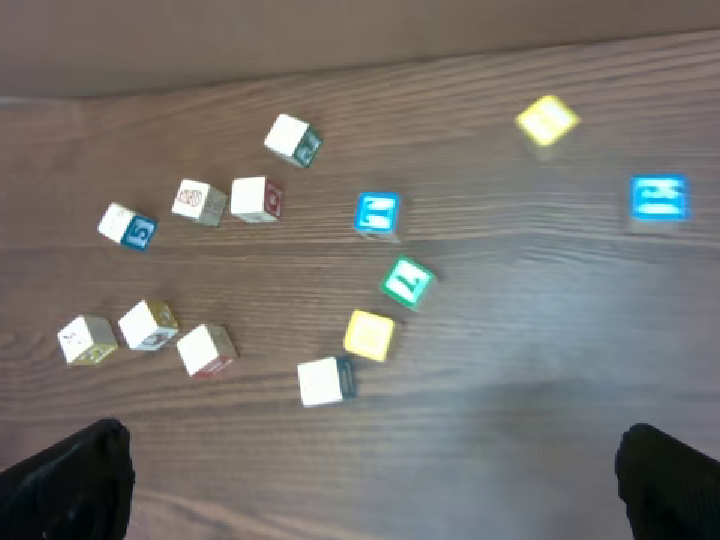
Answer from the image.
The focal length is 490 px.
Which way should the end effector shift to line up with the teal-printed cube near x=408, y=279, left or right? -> right
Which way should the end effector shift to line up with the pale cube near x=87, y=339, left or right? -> left
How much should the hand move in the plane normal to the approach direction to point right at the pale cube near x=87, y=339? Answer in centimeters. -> 26 cm to the left and 16 cm down
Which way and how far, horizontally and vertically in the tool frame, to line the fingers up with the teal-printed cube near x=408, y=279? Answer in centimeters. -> 1 cm to the right and 8 cm down
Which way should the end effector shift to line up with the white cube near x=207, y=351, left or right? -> left
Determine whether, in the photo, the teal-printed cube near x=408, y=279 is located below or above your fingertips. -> above
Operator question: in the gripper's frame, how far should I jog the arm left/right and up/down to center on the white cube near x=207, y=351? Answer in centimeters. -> 14 cm to the left and 15 cm down
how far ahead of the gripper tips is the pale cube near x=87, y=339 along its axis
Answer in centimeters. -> around 28 cm
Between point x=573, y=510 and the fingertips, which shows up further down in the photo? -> point x=573, y=510
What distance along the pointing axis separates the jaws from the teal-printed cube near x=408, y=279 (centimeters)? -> around 24 cm
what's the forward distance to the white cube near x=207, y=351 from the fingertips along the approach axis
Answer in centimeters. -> around 24 cm
